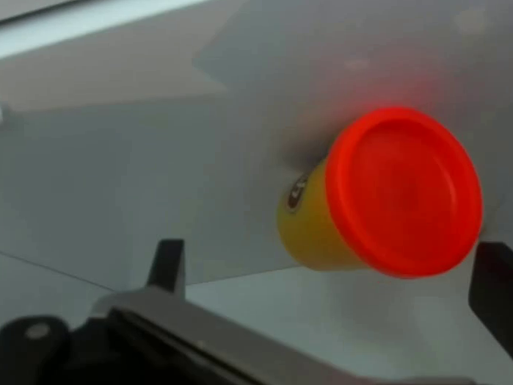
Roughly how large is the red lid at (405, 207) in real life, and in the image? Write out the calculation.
True size: about 5.0 cm
Edges: (384, 109), (421, 275)
Apparent size = sqrt((421 - 384)^2 + (275 - 109)^2) = 170 px
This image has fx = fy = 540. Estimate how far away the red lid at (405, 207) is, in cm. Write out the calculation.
Distance = focal length * true size / apparent size = 540 * 5.0 / 170 = 15.9 cm
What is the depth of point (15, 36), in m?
0.121
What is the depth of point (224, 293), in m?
0.371
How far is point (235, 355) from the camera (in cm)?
8.9
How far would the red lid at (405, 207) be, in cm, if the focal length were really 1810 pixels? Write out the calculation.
Distance = focal length * true size / apparent size = 1810 * 5.0 / 170 = 53.2 cm
